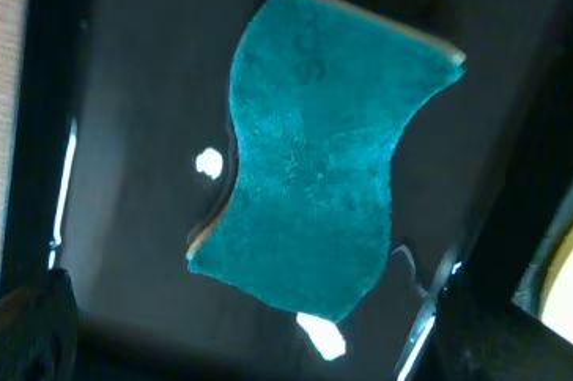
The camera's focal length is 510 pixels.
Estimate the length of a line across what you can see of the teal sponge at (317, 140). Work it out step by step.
Actual size ≈ 11.6 cm
Edges: (255, 295), (369, 13)
Size in pixels = √((369 − 255)² + (295 − 13)²) = 304 px
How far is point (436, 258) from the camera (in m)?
0.220
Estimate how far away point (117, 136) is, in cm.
21.5
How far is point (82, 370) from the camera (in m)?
0.250
